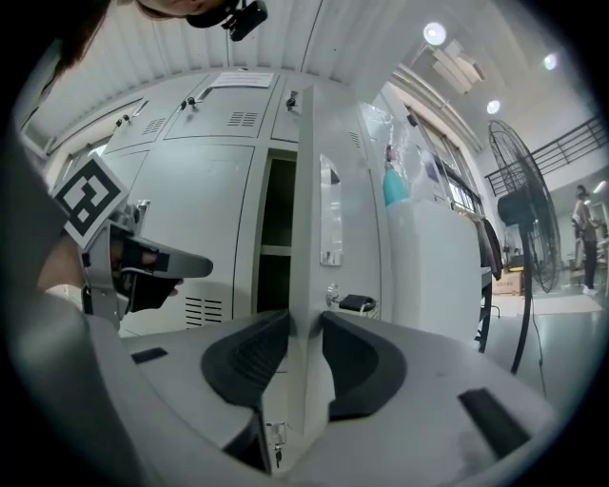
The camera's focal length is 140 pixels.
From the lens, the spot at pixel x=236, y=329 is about 67 millimetres away.
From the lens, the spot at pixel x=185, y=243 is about 212 millimetres away.
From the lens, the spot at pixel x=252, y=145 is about 280 millimetres away.
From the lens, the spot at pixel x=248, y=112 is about 298 millimetres away.
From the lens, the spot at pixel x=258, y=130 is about 291 millimetres away.
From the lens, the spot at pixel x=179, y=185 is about 226 millimetres away.
